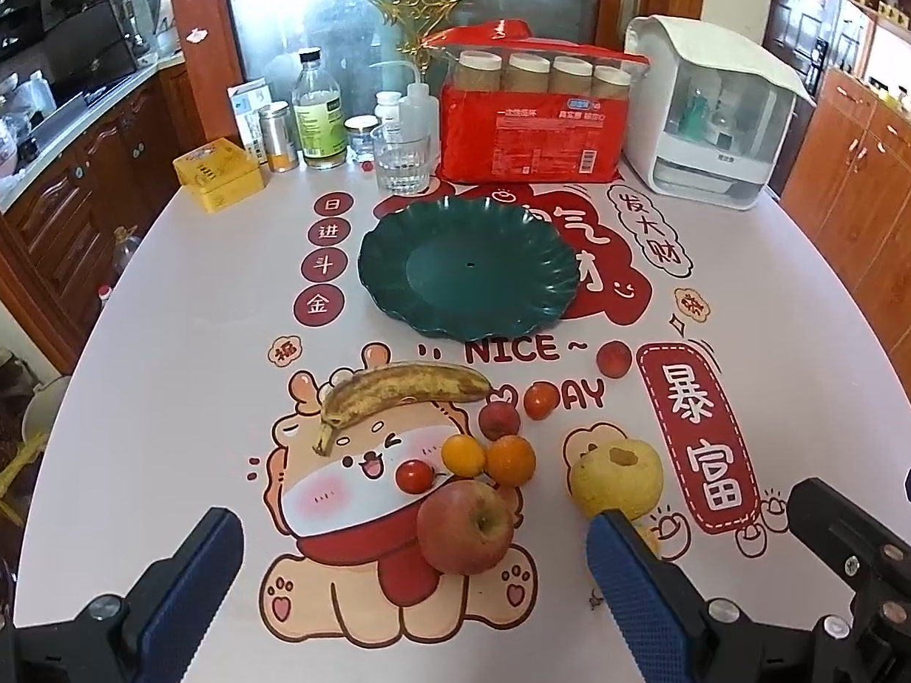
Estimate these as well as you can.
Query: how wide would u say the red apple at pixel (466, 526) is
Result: ~6.6 centimeters.
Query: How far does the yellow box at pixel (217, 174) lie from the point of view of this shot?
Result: ~58.6 centimeters.
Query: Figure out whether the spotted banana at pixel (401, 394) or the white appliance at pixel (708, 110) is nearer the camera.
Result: The spotted banana.
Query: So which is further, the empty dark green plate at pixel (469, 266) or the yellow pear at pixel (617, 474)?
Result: The empty dark green plate.
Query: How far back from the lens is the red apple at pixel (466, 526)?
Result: ~28.2 centimeters.
